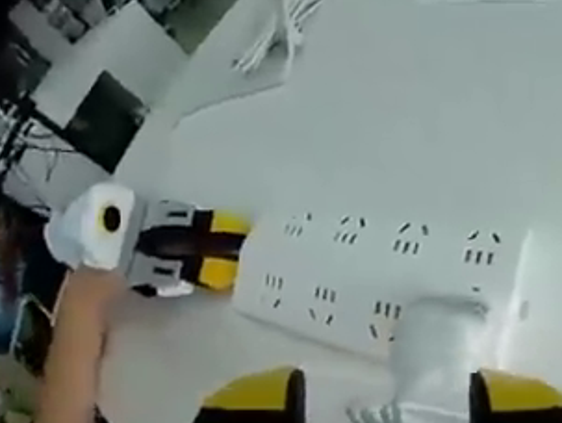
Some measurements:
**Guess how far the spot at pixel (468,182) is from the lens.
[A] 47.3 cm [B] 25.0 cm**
[B]

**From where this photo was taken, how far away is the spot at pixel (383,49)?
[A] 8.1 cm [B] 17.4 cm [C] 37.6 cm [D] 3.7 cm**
[C]

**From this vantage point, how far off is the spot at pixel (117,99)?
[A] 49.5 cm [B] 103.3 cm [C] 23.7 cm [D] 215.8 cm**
[D]

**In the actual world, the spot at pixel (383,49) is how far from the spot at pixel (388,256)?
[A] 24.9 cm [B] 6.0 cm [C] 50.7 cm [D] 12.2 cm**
[A]

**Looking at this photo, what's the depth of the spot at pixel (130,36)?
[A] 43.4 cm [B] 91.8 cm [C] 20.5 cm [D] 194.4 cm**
[D]

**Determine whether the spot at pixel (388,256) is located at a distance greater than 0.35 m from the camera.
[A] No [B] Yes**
[A]

